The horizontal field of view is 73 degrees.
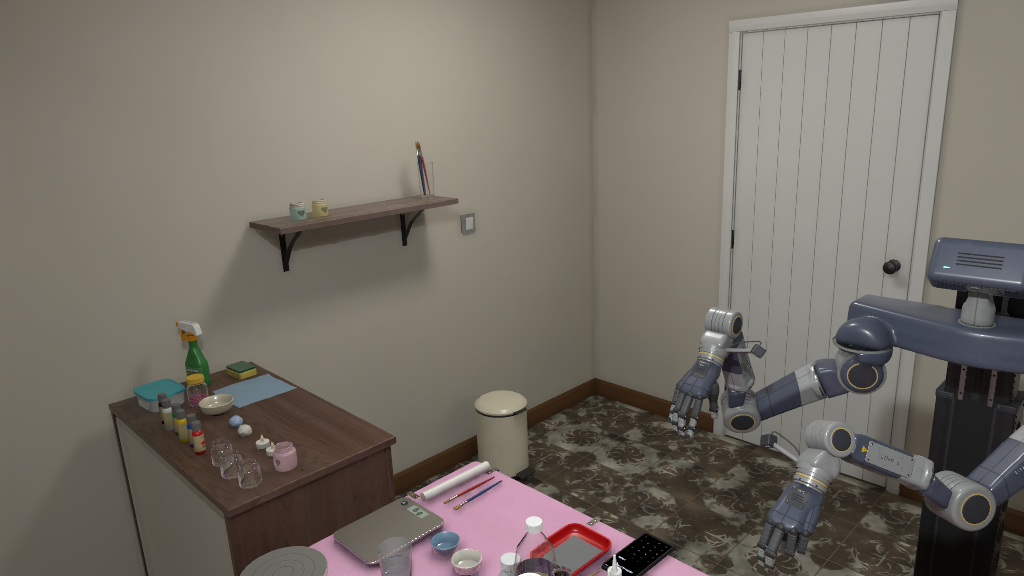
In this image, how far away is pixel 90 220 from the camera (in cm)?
217.1

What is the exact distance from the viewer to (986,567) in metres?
1.681

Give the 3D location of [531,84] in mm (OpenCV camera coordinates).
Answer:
(96, -1005, 3438)

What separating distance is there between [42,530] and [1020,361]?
8.937 ft

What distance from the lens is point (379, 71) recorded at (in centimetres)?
281.7

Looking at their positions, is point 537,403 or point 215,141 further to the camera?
point 537,403

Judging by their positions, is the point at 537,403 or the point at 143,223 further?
the point at 537,403

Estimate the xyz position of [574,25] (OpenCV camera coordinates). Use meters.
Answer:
(0.322, -1.354, 3.590)

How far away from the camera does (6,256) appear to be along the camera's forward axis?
203.2 cm

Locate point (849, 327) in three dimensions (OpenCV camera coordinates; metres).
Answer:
(0.781, 0.091, 1.609)

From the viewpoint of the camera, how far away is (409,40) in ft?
9.498

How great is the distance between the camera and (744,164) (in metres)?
3.251

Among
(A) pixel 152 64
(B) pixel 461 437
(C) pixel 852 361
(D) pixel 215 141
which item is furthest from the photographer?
(B) pixel 461 437

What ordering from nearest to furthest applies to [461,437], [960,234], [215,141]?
1. [215,141]
2. [960,234]
3. [461,437]

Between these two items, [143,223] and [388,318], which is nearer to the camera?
[143,223]

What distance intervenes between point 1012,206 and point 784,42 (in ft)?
3.622

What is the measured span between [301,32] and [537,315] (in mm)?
1851

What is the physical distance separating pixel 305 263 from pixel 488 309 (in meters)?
1.044

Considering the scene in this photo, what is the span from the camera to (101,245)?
7.230 ft

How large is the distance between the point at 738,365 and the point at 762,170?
1819mm

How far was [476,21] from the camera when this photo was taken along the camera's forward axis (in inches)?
123.23

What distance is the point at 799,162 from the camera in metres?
3.069

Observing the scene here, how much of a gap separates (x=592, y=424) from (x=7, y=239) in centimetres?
278.1
